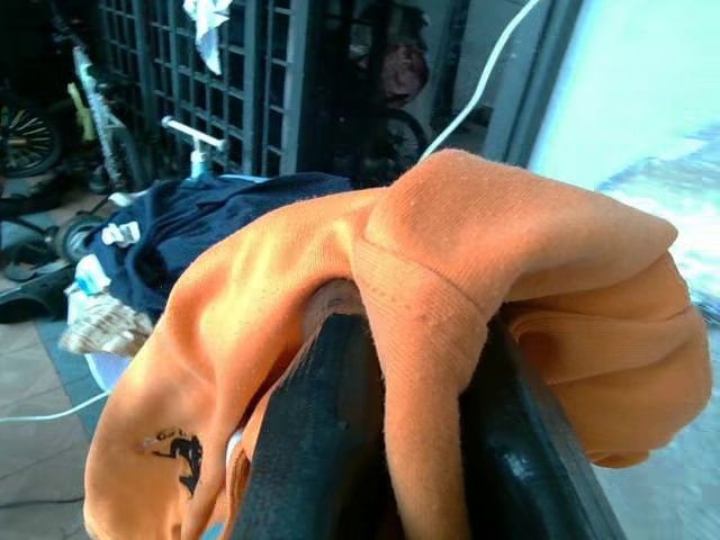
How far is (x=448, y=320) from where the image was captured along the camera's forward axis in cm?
5.7

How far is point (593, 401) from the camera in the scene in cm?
9.9

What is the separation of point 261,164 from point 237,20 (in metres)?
0.422

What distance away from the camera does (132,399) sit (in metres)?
0.150

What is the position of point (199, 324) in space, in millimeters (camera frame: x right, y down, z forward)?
(-44, 17, 124)

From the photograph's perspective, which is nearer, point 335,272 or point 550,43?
point 335,272

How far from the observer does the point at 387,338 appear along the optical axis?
59 mm

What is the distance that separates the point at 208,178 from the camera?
1.777 feet

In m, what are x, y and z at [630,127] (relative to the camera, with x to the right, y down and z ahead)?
(0.449, -0.228, 0.756)

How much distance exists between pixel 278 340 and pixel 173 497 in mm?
98

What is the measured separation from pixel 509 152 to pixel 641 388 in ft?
2.766

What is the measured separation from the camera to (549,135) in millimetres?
848

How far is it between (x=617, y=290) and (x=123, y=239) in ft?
1.497

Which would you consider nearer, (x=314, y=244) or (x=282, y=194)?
(x=314, y=244)

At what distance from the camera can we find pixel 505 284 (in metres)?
0.062

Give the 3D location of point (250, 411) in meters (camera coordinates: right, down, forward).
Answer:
(-0.028, 0.037, 0.114)

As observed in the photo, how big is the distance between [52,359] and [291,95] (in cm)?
92.0

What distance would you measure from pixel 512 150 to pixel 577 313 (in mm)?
848

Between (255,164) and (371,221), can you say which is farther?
(255,164)

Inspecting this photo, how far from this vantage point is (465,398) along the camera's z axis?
60mm

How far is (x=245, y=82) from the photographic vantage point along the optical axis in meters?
1.344

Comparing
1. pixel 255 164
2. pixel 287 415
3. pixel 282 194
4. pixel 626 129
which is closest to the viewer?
pixel 287 415

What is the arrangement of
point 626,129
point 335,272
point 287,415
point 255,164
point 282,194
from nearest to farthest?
point 287,415 < point 335,272 < point 282,194 < point 626,129 < point 255,164
